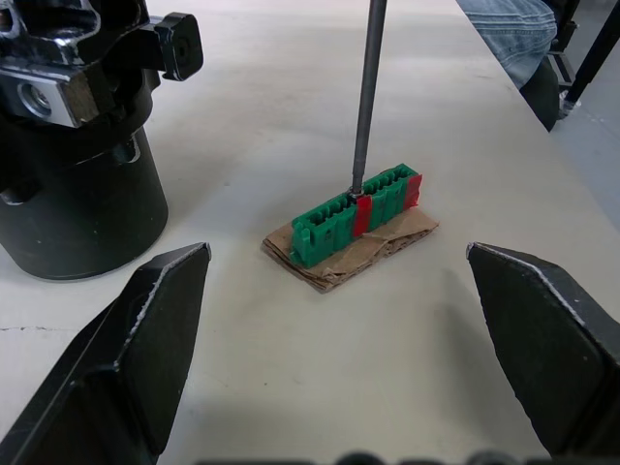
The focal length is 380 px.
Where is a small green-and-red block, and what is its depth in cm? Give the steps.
Position in the image: (332, 225)
Opposite edges: (342, 194), (364, 232)
Size in pixels = sqrt((364 - 342)^2 + (232 - 194)^2) = 44 px
Real size ≈ 1.3 cm
Distance from the camera = focal length * real size / size in pixels = 380 * 1.3 / 44 = 11.2 cm
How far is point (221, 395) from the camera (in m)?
0.087
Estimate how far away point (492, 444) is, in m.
0.080
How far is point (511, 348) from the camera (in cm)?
7.9
